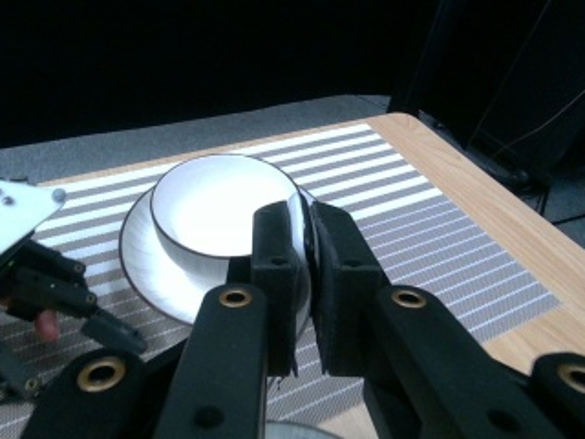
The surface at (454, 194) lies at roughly 0.455m from the camera.
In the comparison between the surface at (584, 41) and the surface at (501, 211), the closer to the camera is the surface at (501, 211).
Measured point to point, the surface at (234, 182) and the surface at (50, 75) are 1.025m apart.
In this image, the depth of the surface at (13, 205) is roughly 0.166m.
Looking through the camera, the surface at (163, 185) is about 0.303m away.
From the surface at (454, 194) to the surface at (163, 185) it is 0.318m.
